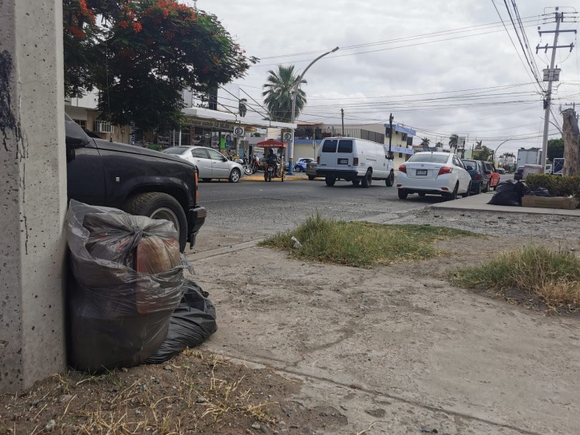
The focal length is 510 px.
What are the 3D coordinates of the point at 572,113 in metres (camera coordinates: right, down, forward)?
(10.11, -3.71, 18.37)

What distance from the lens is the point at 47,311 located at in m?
2.50

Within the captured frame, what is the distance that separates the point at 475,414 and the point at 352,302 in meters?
1.86

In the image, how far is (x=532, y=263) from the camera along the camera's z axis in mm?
4704

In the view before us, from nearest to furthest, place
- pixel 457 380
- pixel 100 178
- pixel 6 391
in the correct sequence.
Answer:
pixel 6 391 → pixel 457 380 → pixel 100 178

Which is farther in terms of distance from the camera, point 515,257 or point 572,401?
point 515,257

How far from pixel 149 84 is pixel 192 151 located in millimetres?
3434

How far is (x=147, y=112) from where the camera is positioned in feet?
57.9

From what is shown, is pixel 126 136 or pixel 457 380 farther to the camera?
pixel 126 136

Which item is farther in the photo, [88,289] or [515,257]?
[515,257]

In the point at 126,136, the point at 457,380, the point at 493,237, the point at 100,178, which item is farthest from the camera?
the point at 126,136

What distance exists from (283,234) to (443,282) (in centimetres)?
255

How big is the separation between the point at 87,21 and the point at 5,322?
14630 millimetres

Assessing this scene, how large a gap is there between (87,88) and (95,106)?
839 cm

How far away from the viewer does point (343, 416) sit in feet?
8.12

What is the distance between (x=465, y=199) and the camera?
1575cm

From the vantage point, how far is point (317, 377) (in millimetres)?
2875

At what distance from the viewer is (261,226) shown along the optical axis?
909cm

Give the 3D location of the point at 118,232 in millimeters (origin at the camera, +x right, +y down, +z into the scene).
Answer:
(-888, 79, 2650)

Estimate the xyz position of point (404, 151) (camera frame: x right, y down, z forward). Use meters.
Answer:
(14.11, -8.19, 63.42)

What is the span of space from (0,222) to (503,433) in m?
2.51

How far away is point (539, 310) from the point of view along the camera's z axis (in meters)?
4.22

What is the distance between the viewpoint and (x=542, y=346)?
3.46m
